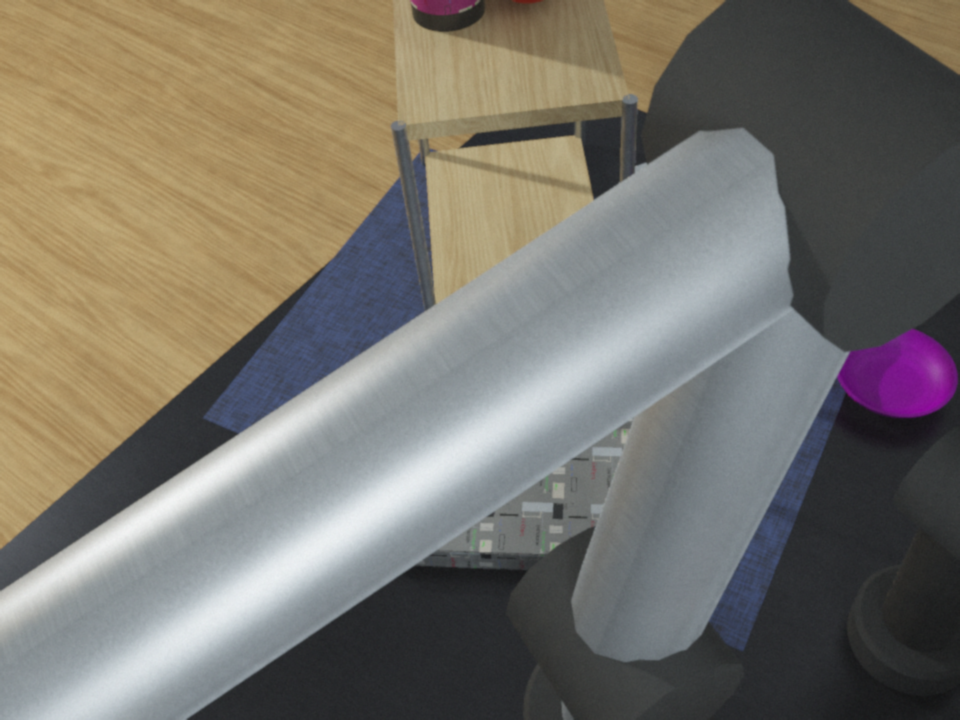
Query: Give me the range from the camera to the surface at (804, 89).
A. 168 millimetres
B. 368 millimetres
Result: B. 368 millimetres
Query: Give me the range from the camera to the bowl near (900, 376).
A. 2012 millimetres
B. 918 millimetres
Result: B. 918 millimetres
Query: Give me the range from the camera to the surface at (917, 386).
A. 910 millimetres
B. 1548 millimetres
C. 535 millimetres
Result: A. 910 millimetres
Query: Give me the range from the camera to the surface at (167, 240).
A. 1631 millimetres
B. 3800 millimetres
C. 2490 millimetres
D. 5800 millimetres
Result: C. 2490 millimetres
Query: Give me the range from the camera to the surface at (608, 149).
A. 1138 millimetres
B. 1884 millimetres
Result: A. 1138 millimetres
